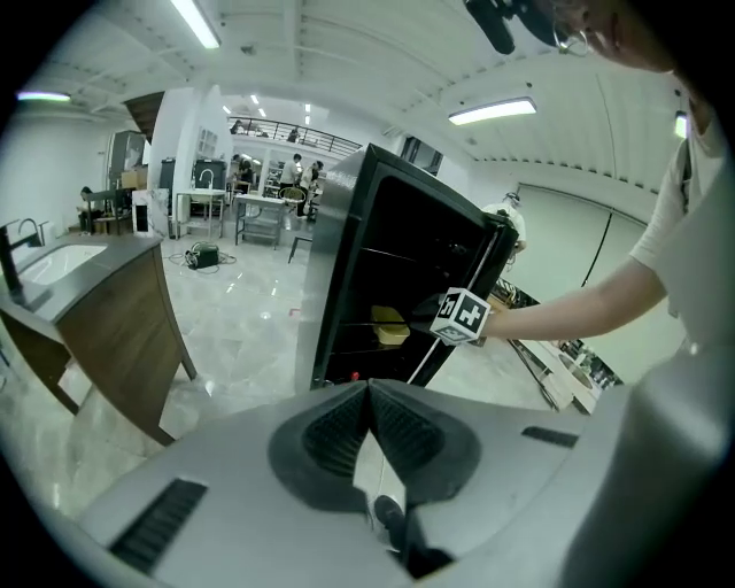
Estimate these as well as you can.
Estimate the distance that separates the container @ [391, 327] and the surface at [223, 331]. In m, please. ~1.15m
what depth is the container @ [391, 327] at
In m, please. ~0.54m
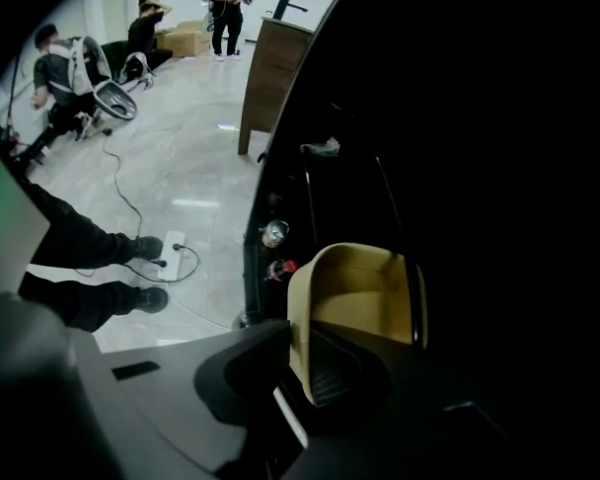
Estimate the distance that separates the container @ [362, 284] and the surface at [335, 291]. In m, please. ~0.03m
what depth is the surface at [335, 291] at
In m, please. ~0.13m
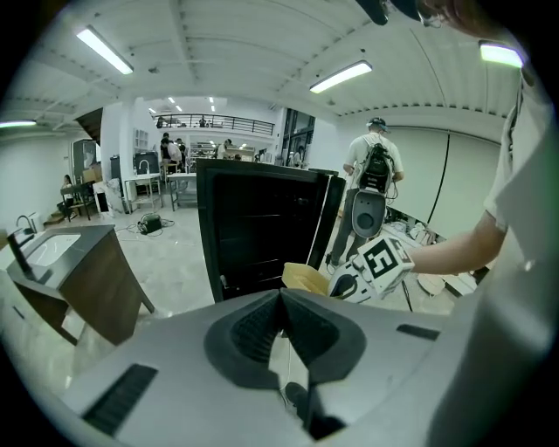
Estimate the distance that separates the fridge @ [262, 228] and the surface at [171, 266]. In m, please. ~1.31m
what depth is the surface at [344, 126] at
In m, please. ~2.89m
